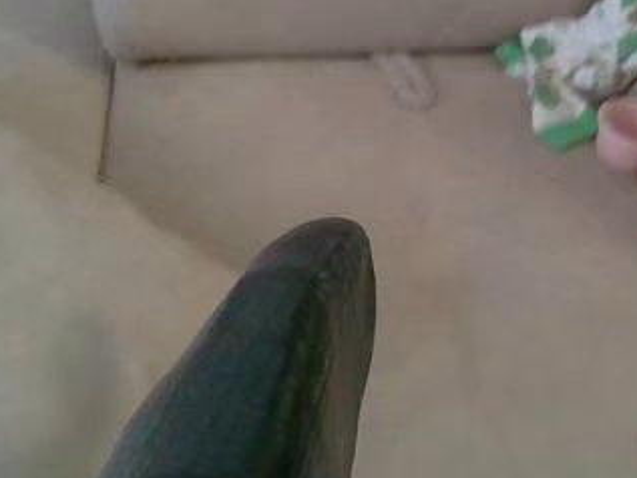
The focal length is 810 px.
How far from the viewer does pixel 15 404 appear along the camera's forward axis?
48.2cm

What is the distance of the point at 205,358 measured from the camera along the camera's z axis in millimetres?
69

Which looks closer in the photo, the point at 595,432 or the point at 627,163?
the point at 595,432

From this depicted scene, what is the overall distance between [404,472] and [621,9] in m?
0.563

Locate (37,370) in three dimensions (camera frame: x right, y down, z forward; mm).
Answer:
(-157, 73, 497)

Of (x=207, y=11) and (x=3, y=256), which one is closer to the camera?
(x=3, y=256)

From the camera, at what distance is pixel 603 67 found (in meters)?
0.853

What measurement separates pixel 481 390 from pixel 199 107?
0.437 m

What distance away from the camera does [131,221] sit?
23.53 inches

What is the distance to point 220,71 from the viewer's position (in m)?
0.915

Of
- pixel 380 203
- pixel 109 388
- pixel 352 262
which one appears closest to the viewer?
pixel 352 262

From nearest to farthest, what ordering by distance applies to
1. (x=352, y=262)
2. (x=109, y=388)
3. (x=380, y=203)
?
(x=352, y=262), (x=109, y=388), (x=380, y=203)

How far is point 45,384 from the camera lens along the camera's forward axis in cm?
49.3

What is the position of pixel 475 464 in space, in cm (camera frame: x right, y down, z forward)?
(11.1, 15.9, 58.4)

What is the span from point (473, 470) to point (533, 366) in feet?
0.333

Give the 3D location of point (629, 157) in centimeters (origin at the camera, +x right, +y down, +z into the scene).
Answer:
(31.0, -7.9, 78.0)

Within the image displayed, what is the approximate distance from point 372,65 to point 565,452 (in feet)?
1.614

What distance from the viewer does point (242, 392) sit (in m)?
0.065

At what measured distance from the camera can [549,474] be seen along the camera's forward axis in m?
0.579

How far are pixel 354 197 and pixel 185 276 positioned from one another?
0.249 meters

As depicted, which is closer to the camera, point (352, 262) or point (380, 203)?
point (352, 262)

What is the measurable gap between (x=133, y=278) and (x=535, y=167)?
0.426m

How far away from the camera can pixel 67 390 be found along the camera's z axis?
493mm
